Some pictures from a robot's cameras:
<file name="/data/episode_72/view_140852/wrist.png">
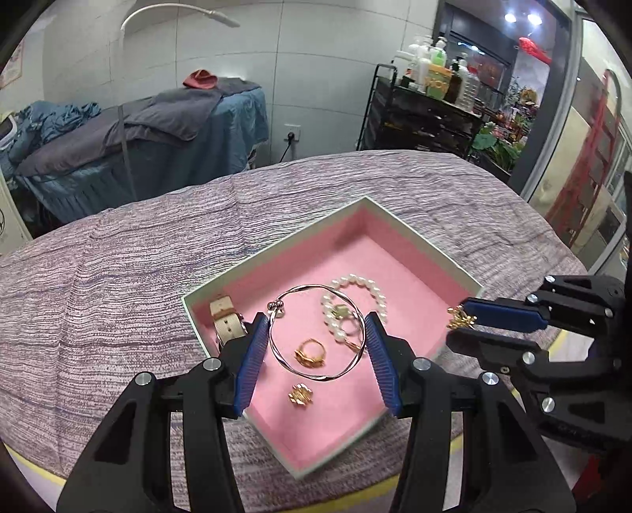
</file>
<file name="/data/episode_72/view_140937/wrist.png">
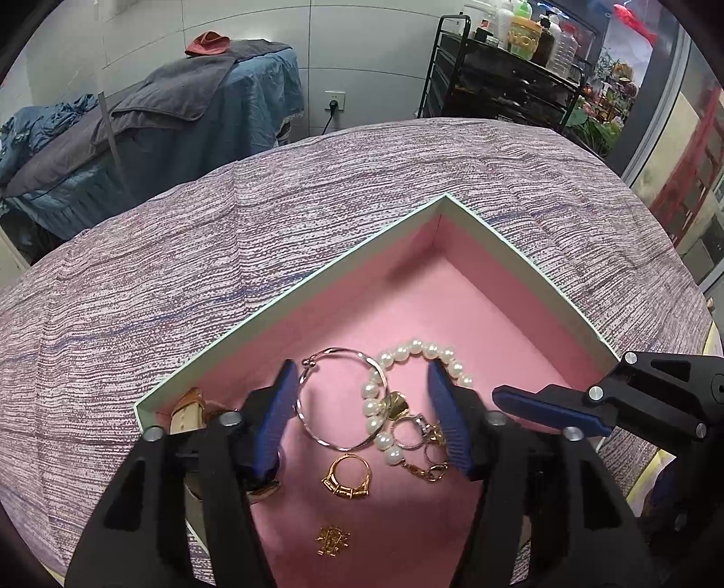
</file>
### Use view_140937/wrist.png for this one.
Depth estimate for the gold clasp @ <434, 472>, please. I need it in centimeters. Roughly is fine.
12

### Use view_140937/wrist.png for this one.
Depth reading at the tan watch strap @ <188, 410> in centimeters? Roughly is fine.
9

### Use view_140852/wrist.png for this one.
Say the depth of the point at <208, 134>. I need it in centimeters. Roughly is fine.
62

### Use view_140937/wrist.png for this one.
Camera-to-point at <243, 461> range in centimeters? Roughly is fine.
6

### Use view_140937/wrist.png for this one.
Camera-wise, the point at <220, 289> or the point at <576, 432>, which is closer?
point at <576, 432>

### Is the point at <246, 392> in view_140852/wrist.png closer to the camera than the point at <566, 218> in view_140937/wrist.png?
Yes

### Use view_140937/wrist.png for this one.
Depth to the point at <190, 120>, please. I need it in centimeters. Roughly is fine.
44

